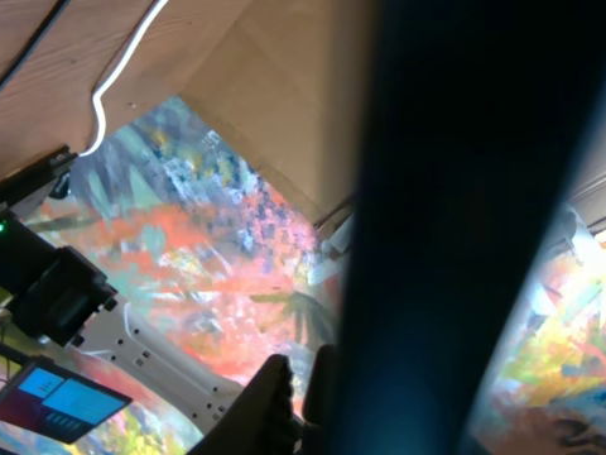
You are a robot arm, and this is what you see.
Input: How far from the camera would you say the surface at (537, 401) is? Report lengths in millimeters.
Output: It's 1254mm away.
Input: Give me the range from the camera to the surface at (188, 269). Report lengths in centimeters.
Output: It's roughly 124.2cm from the lens.
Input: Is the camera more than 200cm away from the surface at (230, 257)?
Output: no
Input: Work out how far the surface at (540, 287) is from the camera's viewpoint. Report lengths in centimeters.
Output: Depth: 102.5cm.
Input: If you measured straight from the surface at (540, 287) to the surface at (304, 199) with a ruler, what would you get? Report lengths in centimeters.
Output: About 65.0cm apart.
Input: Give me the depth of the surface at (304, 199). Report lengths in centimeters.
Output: It's 101.2cm away.
